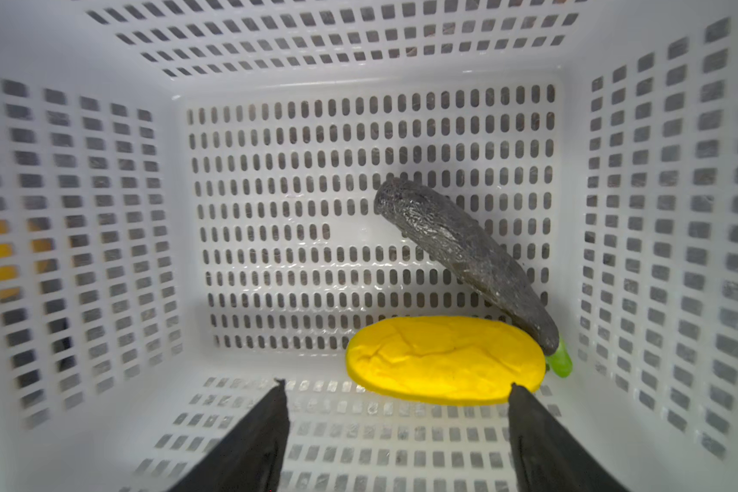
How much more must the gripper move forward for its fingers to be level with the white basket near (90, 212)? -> 97 mm.
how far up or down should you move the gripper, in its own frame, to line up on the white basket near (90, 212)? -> Up: 23 mm.
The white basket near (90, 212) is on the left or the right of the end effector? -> Left.
